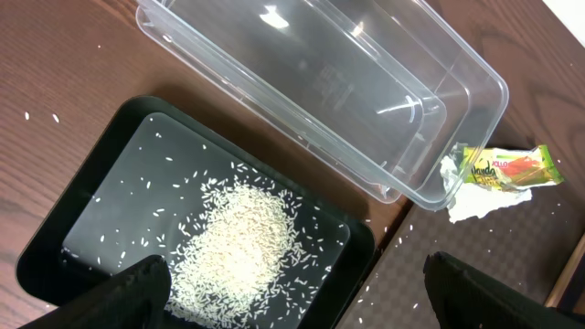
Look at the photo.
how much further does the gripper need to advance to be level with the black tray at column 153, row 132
I'd say 19 cm.

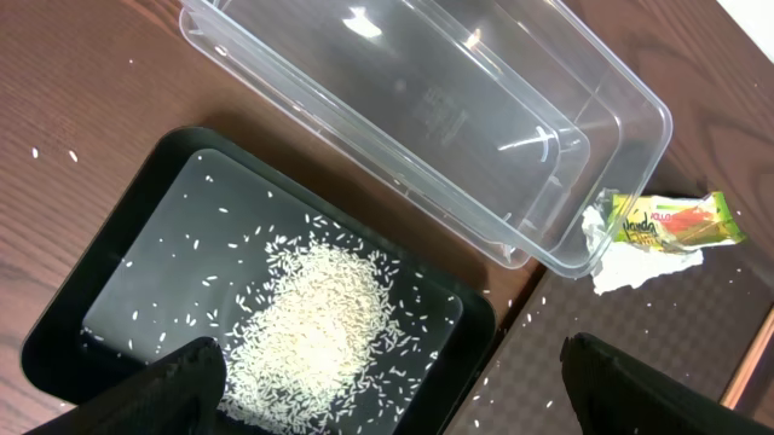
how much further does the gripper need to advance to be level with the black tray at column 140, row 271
I'd say 16 cm.

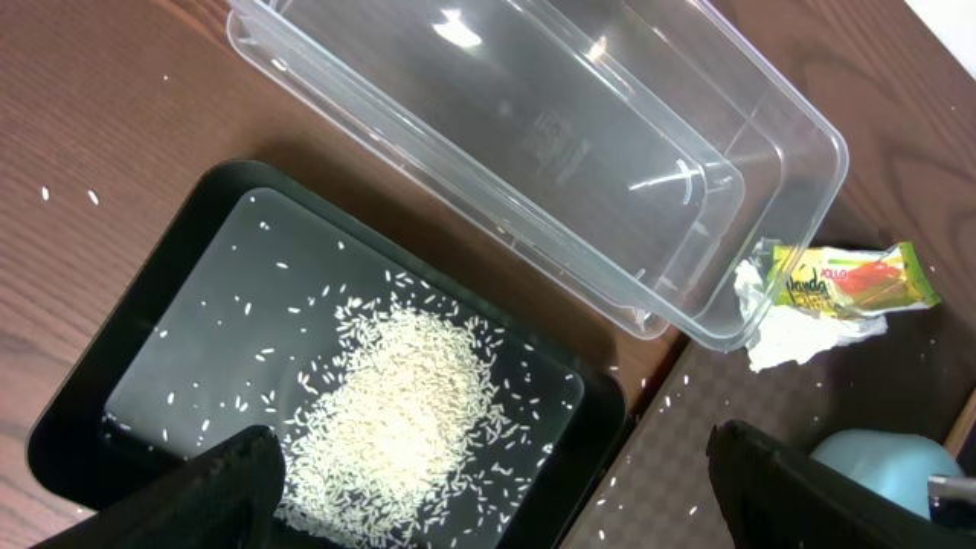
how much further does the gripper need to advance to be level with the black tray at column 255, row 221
I'd say 19 cm.

